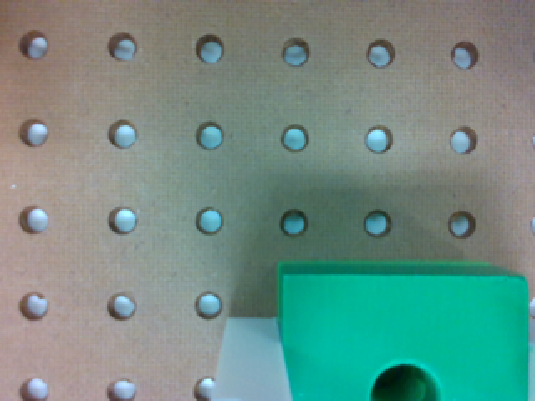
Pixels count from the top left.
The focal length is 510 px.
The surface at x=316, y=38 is 0 cm above the work surface.
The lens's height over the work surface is 15 cm.
